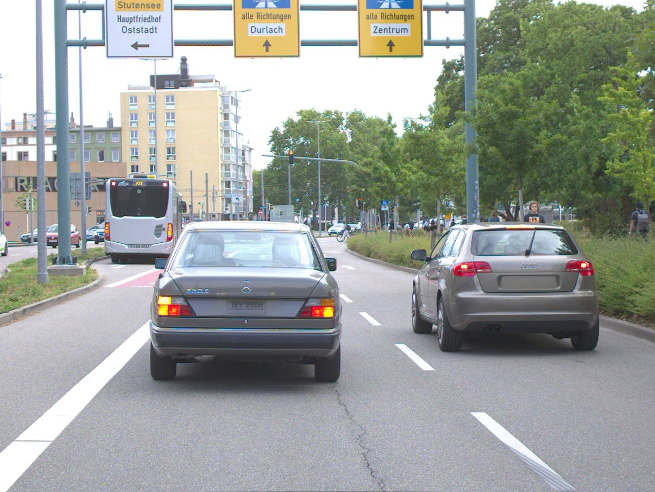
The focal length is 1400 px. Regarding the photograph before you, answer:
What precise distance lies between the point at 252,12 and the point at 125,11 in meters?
3.27

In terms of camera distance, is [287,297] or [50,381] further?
[50,381]

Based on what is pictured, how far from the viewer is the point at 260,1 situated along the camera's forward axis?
36289 millimetres

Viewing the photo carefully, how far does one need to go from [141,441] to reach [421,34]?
28.6 metres

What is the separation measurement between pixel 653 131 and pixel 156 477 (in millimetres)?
52881

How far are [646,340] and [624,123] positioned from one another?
47362 mm

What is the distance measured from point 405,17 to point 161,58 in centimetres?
644

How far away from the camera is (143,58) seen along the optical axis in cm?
3607

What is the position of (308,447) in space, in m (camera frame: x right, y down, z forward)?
(-0.12, 1.30, 9.15)

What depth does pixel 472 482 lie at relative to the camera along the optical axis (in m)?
7.94

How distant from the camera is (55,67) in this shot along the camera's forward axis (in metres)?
30.7

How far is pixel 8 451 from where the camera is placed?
29.2 feet

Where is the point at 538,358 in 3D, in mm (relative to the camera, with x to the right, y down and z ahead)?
(2258, 1188, 15008)

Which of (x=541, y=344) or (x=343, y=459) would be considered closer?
(x=343, y=459)

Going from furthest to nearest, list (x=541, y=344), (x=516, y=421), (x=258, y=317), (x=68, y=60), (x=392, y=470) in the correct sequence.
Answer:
1. (x=68, y=60)
2. (x=541, y=344)
3. (x=258, y=317)
4. (x=516, y=421)
5. (x=392, y=470)

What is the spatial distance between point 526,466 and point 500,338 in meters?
6.66

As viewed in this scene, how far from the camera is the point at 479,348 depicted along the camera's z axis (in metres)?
15.2

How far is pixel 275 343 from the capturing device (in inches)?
440

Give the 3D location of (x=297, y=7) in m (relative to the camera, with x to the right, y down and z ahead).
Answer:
(-0.79, -6.13, 36.40)

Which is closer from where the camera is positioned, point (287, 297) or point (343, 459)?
point (343, 459)

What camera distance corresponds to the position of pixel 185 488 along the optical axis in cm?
770

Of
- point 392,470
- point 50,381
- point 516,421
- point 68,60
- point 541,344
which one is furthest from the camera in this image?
point 68,60

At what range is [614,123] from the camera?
209 ft
